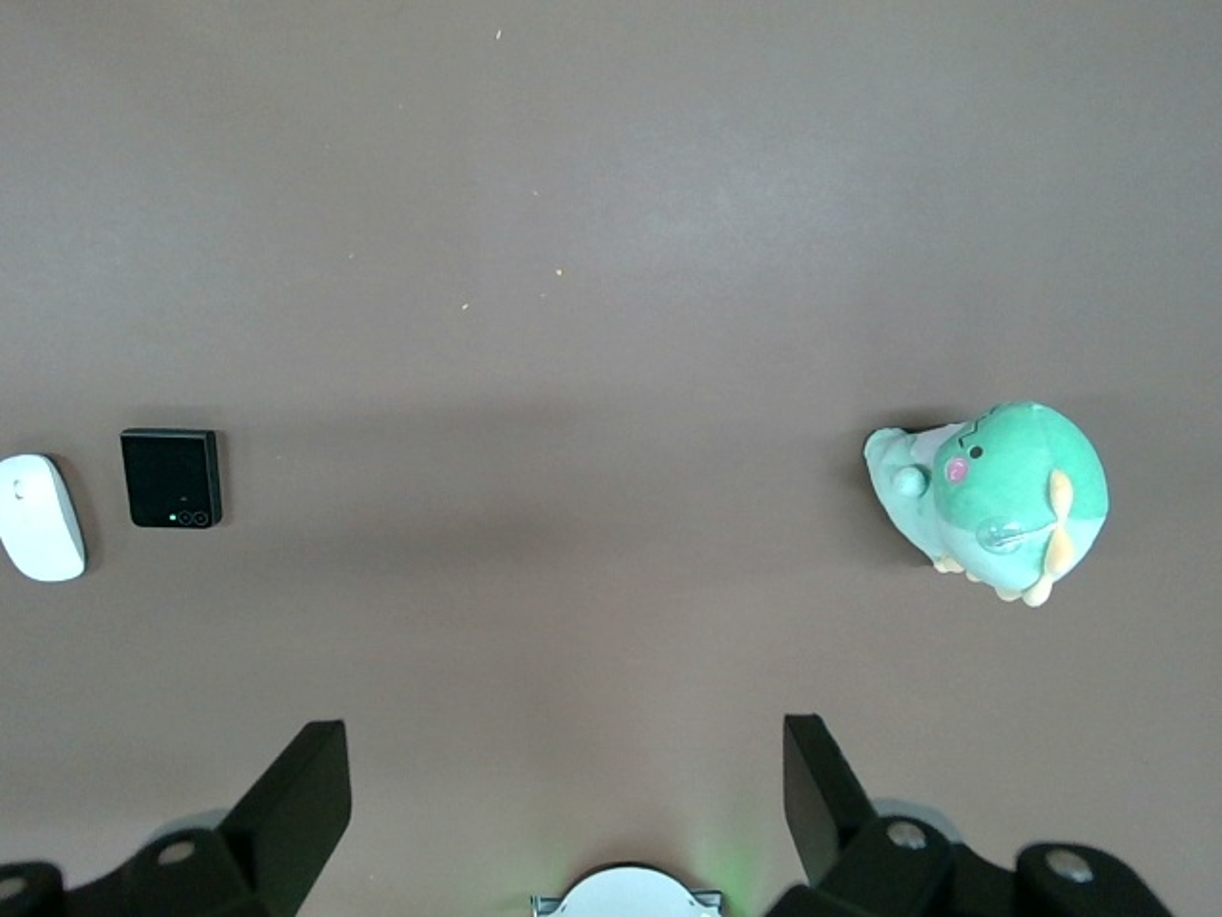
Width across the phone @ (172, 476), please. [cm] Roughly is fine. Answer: 8cm
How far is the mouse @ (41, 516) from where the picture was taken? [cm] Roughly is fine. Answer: 61cm
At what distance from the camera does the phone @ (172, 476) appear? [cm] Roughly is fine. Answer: 61cm
